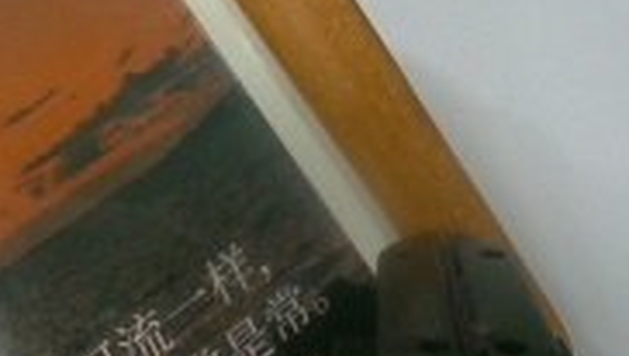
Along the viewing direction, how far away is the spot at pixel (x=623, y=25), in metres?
0.180 m.
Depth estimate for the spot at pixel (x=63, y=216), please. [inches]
4.7 in.
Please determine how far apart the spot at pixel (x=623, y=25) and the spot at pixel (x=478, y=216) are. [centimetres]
7.9 cm.
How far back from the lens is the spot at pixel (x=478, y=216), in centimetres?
13.2 cm.
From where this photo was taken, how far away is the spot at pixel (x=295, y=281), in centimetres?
12.2 cm.
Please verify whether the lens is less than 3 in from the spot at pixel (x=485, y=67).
No.
